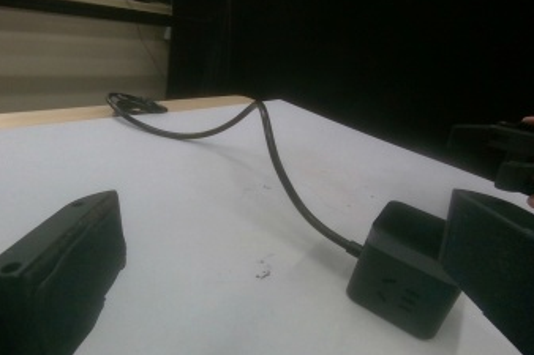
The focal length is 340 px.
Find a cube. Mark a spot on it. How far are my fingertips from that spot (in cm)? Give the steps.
Where the fingertips would meet: pixel (277, 204), depth: about 11.4 cm
Cube: pixel (398, 280), depth: about 20.8 cm
Ahead = object depth - fingertip depth = 20.8 - 11.4 = 9.4 cm
Right of the fingertips: about 8.2 cm
Down from the fingertips: about 5.2 cm
Distance = sqrt(ahead^2 + right^2 + down^2) = sqrt(9.4^2 + 8.2^2 + 5.2^2) = 13.5 cm
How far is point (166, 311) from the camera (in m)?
0.198
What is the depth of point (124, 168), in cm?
33.3
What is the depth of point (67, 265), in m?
0.065
